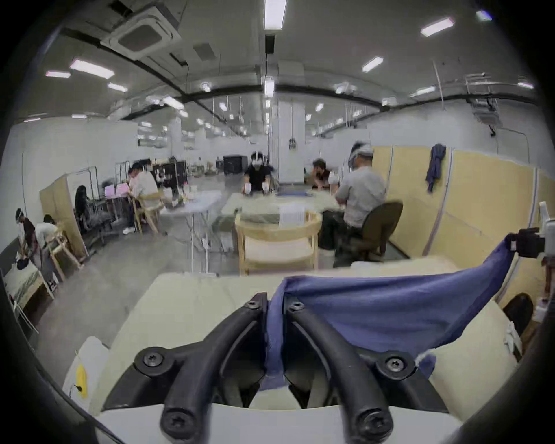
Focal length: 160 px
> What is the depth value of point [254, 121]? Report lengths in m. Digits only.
6.08
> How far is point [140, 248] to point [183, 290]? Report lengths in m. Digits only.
1.93
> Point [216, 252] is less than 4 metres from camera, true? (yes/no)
yes
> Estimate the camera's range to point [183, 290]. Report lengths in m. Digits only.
0.67
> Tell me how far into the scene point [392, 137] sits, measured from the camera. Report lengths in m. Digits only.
5.48
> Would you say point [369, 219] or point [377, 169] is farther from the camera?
point [377, 169]
